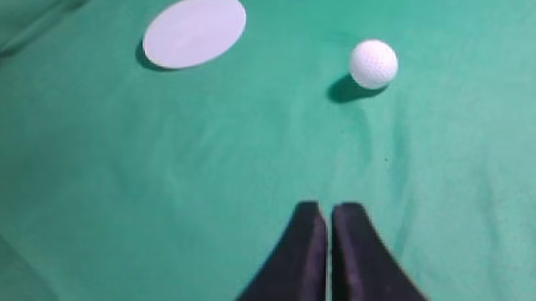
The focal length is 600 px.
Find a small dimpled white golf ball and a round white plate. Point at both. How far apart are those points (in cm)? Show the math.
Small dimpled white golf ball: pixel (373, 58), depth ≈ 49.7 cm
Round white plate: pixel (196, 30), depth ≈ 69.3 cm
Gap in the image plane ≈ 19.2 cm
Depth gap = 69.3 - 49.7 = 19.6 cm
Straight-line distance = sqrt(gap in the image plane^2 + depth gap^2) = sqrt(19.2^2 + 19.6^2) = 27.4 cm
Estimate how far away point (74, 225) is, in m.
0.508
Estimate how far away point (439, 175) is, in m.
0.424
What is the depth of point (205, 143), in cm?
53.8
